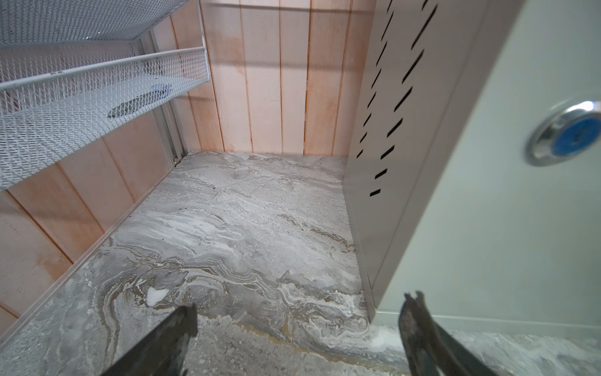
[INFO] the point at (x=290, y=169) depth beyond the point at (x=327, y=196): 6 centimetres
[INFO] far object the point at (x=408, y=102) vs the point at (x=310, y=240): the point at (x=310, y=240)
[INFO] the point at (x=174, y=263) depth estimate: 24 centimetres
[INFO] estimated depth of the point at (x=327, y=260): 25 centimetres
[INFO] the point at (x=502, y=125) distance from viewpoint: 9 centimetres
